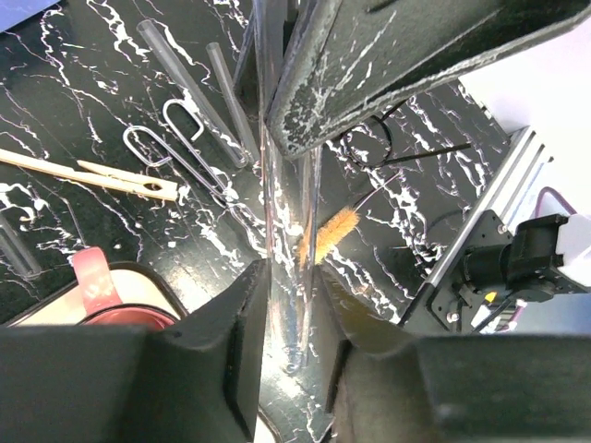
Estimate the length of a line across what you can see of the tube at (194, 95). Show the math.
True span ~ 18.0 cm
Edge pixels: (141, 21), (244, 165)
Span in the image = sqrt((244 - 141)**2 + (165 - 21)**2) = 177 px
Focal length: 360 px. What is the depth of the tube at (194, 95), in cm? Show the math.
Distance = focal length * true span / span in the image = 360 * 18.0 / 177 = 36.6 cm
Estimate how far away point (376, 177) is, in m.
0.475
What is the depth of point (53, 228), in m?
0.316
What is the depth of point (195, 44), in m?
0.402
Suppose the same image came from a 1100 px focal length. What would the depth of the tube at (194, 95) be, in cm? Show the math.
Distance = focal length * true span / span in the image = 1100 * 18.0 / 177 = 111.9 cm
